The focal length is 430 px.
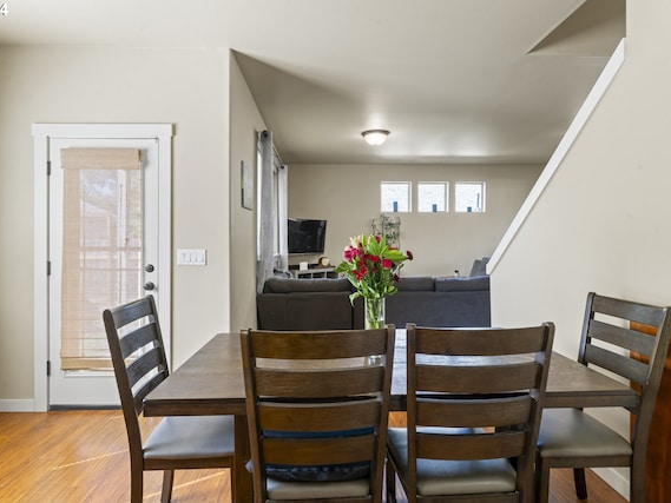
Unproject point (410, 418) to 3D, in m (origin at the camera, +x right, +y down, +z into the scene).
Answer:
(0.22, 0.49, 1.25)

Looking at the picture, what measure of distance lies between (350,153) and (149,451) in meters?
6.07

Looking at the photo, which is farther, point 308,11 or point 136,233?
point 136,233

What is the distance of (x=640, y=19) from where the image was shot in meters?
1.91

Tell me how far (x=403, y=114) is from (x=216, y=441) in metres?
4.11

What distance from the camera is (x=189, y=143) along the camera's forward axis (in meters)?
3.10

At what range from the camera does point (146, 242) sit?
3.10m

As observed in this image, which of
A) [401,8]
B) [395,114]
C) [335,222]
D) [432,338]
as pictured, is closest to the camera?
[432,338]

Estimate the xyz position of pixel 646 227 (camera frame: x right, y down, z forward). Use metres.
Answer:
(1.32, -0.10, 1.83)

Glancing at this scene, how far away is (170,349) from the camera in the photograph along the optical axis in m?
3.10

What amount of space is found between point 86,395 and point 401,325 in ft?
10.2

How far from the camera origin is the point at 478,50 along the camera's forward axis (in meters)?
3.18

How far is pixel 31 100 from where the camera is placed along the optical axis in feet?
10.0

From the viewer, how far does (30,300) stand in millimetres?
3077

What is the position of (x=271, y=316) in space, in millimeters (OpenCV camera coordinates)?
(-647, 657, 4314)

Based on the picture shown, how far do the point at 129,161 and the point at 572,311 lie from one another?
301 centimetres

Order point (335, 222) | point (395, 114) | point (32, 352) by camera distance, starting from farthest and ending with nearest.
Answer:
point (335, 222) > point (395, 114) > point (32, 352)

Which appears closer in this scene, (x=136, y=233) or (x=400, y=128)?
(x=136, y=233)

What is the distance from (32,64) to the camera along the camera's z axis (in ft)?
10.0

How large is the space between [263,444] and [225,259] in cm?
204

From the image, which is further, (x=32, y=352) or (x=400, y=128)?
(x=400, y=128)

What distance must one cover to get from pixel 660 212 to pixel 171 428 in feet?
7.06

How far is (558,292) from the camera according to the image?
2419mm
